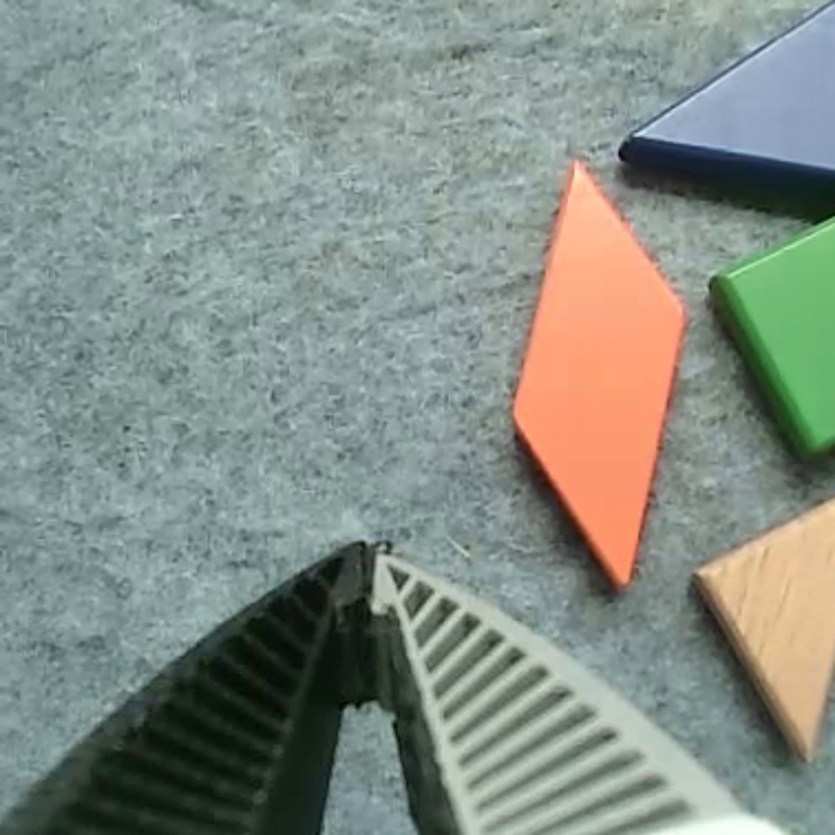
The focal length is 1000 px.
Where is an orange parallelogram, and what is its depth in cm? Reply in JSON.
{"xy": [601, 392], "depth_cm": 17.0}
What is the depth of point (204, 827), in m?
0.083
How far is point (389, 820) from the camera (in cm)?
17.1
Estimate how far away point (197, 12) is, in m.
0.198
